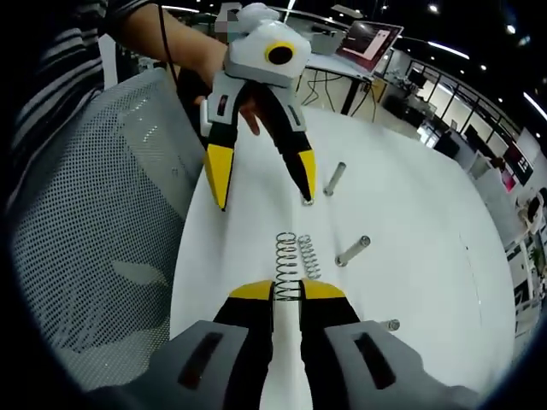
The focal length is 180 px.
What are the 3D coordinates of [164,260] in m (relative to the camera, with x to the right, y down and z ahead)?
(-0.144, 0.071, 0.183)

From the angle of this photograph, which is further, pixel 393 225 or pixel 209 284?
pixel 393 225

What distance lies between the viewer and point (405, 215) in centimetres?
28.1

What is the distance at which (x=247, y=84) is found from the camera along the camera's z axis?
0.15 metres

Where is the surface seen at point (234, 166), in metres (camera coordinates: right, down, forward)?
(-0.074, -0.059, 0.279)

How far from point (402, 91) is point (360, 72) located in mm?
4981

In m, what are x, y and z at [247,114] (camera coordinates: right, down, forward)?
(-0.042, -0.113, 0.208)

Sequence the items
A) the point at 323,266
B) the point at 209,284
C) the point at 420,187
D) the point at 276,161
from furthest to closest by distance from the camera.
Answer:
1. the point at 420,187
2. the point at 276,161
3. the point at 323,266
4. the point at 209,284

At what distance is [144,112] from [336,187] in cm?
30.3

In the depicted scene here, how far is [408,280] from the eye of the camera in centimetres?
19.8

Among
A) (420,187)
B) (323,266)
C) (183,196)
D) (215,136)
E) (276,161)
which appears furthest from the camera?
(420,187)

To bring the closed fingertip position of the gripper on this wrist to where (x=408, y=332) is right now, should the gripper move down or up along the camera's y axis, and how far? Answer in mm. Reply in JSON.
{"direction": "down", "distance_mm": 111}

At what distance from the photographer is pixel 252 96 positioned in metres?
0.17

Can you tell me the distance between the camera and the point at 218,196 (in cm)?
12.9

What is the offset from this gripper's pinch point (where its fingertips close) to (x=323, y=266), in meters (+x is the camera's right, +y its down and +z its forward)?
(0.046, 0.013, 0.073)

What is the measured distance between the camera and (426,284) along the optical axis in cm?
19.5

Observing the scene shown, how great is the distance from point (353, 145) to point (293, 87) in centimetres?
27.7

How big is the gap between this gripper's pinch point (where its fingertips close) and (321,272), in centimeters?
8.3

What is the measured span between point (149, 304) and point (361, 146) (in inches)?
20.29

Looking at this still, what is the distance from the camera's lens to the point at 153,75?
146 mm

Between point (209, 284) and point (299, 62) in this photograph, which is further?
point (209, 284)

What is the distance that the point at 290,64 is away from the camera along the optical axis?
0.13 metres

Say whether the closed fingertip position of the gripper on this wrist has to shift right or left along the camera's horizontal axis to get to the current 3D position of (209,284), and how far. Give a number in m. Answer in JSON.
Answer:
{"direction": "left", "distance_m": 0.077}

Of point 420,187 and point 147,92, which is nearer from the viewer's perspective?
point 147,92

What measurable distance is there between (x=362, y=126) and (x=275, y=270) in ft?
1.72

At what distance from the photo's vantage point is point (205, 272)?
170 mm

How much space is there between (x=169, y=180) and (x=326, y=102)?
9.026 ft
